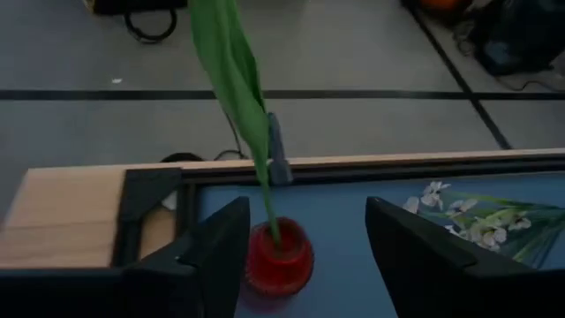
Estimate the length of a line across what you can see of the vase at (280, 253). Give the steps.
Actual span ≈ 5.6 cm
Edge pixels: (274, 296), (286, 218)
Span in the image = √((286 − 274)² + (296 − 218)²) = 79 px
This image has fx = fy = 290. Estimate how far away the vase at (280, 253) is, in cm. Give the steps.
Distance = focal length × actual span ÷ span in the image = 290 × 5.6 ÷ 79 = 20.6 cm
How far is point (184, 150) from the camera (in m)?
1.392
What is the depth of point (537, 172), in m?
0.420
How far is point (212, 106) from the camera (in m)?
1.581
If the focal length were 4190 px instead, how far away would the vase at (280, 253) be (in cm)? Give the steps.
Distance = focal length × actual span ÷ span in the image = 4190 × 5.6 ÷ 79 = 297.0 cm
